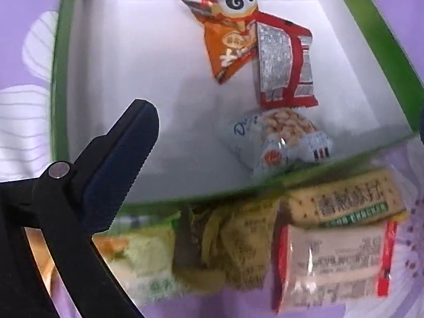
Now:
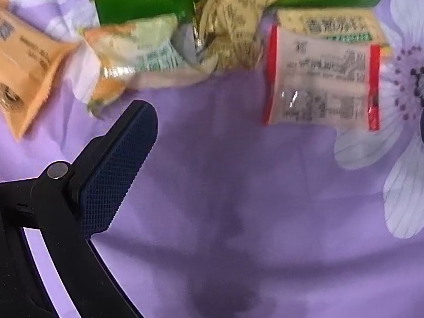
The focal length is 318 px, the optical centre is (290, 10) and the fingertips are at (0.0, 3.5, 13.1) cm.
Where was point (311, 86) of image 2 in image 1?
[324, 282]
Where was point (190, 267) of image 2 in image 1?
out of view
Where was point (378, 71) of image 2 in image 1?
[392, 241]
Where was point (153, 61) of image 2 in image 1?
[157, 294]
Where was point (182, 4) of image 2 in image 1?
[177, 210]
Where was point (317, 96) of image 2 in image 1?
[329, 289]
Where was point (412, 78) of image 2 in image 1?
out of view
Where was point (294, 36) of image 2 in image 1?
[307, 234]
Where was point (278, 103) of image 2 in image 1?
[289, 299]
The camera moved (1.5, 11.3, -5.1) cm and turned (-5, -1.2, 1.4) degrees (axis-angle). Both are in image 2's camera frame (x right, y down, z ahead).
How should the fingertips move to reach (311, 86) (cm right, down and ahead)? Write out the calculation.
Same point in image 1: (324, 282)
Lens distortion: too large to triangulate
Estimated depth: about 22.0 cm
Right of the camera = (x - centre x) * depth / focal length = (311 - 290) * 22.0 / 318 = 1.5 cm
Down from the camera = (y - centre y) * depth / focal length = (86 - 10) * 22.0 / 318 = 5.3 cm
Offset = (right, down, depth) - fingertips = (1.5, 5.3, 22.0) - (0.0, 3.5, 13.1) = (1.5, 1.8, 8.9) cm
Would the fingertips close on that exact spot? no
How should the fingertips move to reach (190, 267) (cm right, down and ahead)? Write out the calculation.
Same point in image 1: out of view, so can't triangulate
Estimated depth: about 13.0 cm
Right of the camera: about -5.7 cm
Down from the camera: about 14.7 cm
Offset = (right, down, depth) - fingertips = (-5.7, 14.7, 13.0) - (0.0, 3.5, 13.1) = (-5.7, 11.2, -0.1) cm
Would the fingertips close on that exact spot? no
